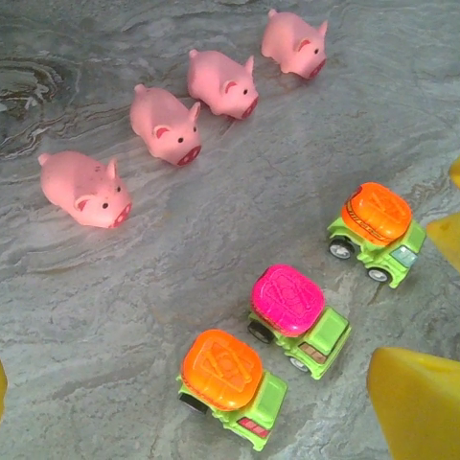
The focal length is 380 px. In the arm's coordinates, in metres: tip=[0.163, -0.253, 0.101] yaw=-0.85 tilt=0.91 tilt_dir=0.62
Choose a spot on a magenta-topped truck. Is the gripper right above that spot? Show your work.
Magenta-topped truck: pixel (298, 318)
Going straight down, the gripper lands at: (160, 391)
Error right in the image ≈ 0.056 m
Error up in the image ≈ 0.027 m
Image right, in the arm's axes = (cos(yaw), sin(yaw)) = (cos(-0.85), sin(-0.85)) = (0.660, -0.751)
Image up, in the arm's axes = (-sin(yaw), cos(yaw)) = (0.751, 0.660)
Move = error right × image right + error up × image up = 0.056 × (0.660, -0.751) + 0.027 × (0.751, 0.660) = (0.057, -0.024) m
New position = tip + move = (0.163, -0.253) + (0.057, -0.024) = (0.220, -0.277) m
Distance to move = √(0.057² + (-0.024)²) = 0.062 m
Lined up (within 0.02 m)? 0.062 ≥ 0.02, so no
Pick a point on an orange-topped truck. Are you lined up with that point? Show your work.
Orange-topped truck: pixel (231, 389)
Going straight down, the gripper lands at: (160, 391)
Error right in the image ≈ 0.025 m
Error up in the image ≈ -0.001 m
Image right, in the arm's axes = (cos(yaw), sin(yaw)) = (cos(-0.85), sin(-0.85)) = (0.660, -0.751)
Image up, in the arm's axes = (-sin(yaw), cos(yaw)) = (0.751, 0.660)
Move = error right × image right + error up × image up = 0.025 × (0.660, -0.751) + (-0.001) × (0.751, 0.660) = (0.016, -0.019) m
New position = tip + move = (0.163, -0.253) + (0.016, -0.019) = (0.179, -0.272) m
Distance to move = √(0.016² + (-0.019)²) = 0.025 m
Lined up (within 0.02 m)? 0.025 ≥ 0.02, so no
